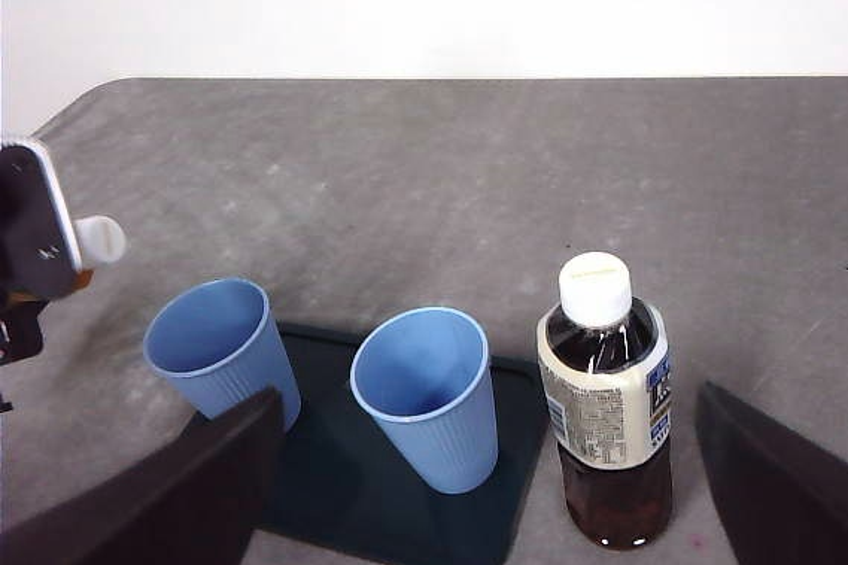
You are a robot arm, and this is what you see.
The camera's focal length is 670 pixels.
**In which direction, left or right, would the bottle need to slide to be horizontally centred in this wrist-camera image? Return JSON.**
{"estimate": "left"}

**If the goal is to move the gripper away from the tray located at (346, 494), is the correct sideways direction left or right? Return JSON.**
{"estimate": "right"}

**Would the gripper's fingertips stop short of the bottle on a forward move of 29 cm? Return JSON.**
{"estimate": false}

